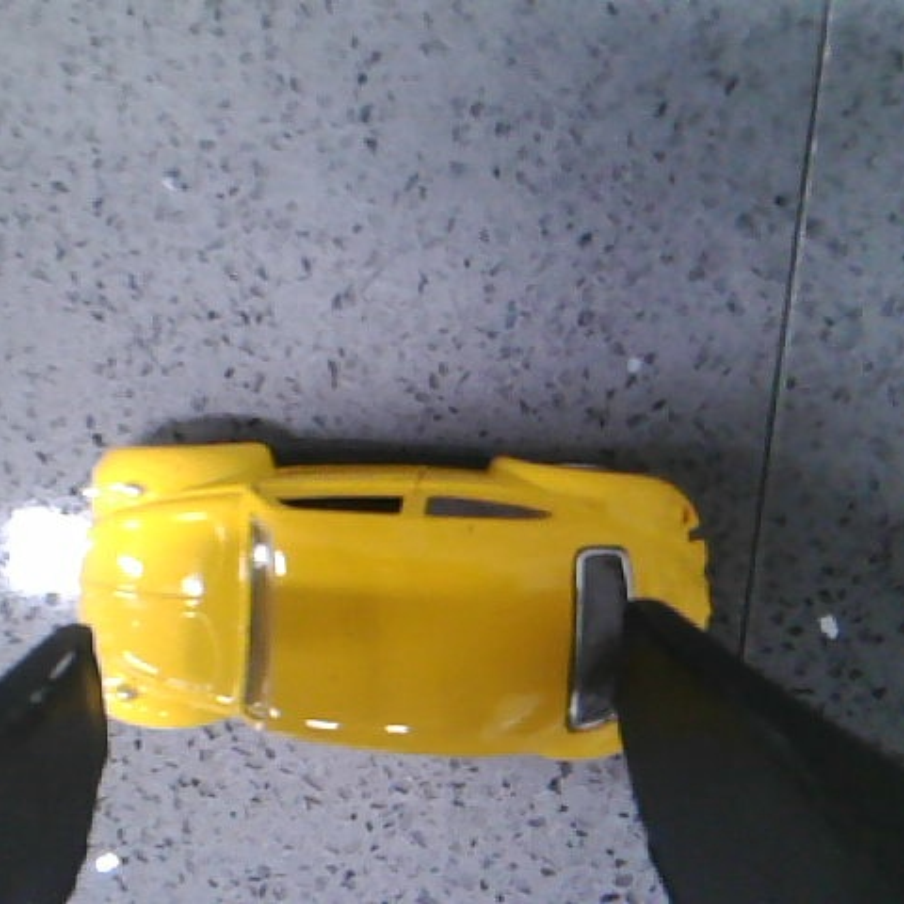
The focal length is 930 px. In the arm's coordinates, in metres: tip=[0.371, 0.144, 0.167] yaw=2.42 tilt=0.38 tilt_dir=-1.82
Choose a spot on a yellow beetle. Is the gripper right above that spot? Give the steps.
Yellow beetle: pixel (392, 607)
Going straight down, the gripper lands at: (395, 649)
Offset right in the picture ≈ 0.000 m
Offset up in the picture ≈ 0.006 m
Picture right, in the arm's axes = (cos(yaw), sin(yaw)) = (cos(2.42), sin(2.42)) = (-0.751, 0.661)
Picture up, in the arm's axes = (-sin(yaw), cos(yaw)) = (-0.661, -0.751)
Move = offset right × picture right + offset up × picture up = 0.000 × (-0.751, 0.661) + 0.006 × (-0.661, -0.751) = (-0.004, -0.005) m
Target = tip + move = (0.371, 0.144) + (-0.004, -0.005) = (0.367, 0.139) m
Distance to move = √((-0.004)² + (-0.005)²) = 0.006 m
Lined up (within 0.02 m)? 0.006 < 0.02, so yes
